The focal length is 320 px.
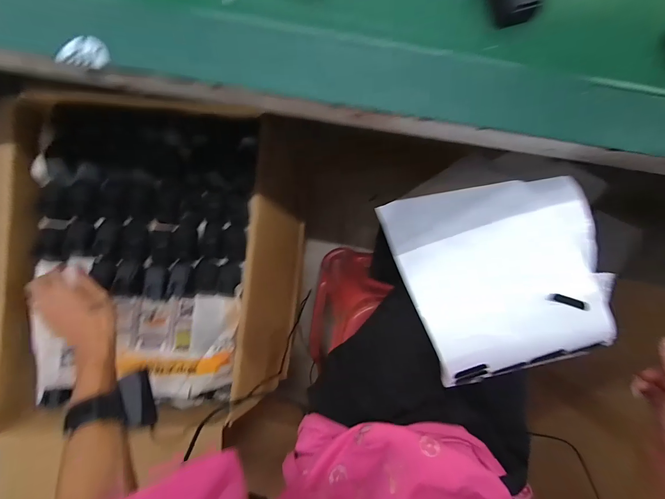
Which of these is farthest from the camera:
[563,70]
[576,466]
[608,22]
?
[563,70]

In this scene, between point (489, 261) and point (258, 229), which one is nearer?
point (489, 261)

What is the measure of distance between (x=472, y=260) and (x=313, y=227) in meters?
0.627

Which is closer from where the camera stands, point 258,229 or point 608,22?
point 258,229

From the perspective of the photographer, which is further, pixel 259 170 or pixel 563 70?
pixel 563 70

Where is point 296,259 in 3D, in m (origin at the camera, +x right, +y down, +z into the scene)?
(-0.086, 0.025, 0.769)

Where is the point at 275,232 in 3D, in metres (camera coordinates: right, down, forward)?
(-0.116, -0.034, 0.647)

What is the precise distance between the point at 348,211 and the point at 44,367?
2.546ft

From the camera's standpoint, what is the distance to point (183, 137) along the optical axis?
582 mm

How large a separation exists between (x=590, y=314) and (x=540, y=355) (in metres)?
0.062

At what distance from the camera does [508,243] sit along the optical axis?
347 mm

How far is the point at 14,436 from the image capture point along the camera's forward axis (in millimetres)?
571

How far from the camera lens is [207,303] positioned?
24.55 inches

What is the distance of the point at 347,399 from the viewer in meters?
0.441

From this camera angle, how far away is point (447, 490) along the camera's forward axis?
13.09 inches

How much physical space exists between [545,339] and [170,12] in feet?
4.738

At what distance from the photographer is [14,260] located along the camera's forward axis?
21.04 inches

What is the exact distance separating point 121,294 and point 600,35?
5.034 feet

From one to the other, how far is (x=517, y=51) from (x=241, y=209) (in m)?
1.474

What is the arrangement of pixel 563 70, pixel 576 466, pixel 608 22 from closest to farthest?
pixel 576 466 < pixel 608 22 < pixel 563 70

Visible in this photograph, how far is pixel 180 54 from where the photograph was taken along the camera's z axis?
3.804 ft

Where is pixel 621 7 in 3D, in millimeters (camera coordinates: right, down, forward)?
(856, -717, 945)

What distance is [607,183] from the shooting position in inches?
39.84
